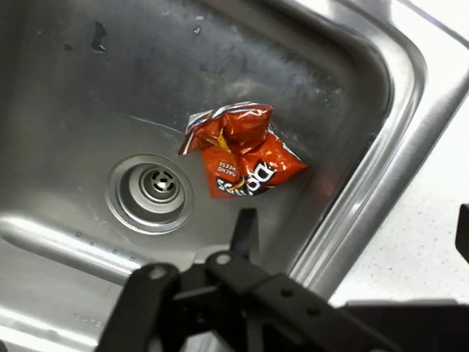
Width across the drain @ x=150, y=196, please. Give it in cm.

around 11.4 centimetres

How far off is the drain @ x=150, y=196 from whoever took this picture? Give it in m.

around 0.533 metres

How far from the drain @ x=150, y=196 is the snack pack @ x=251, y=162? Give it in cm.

around 19.7 centimetres

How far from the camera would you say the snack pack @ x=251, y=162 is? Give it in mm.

around 422 millimetres

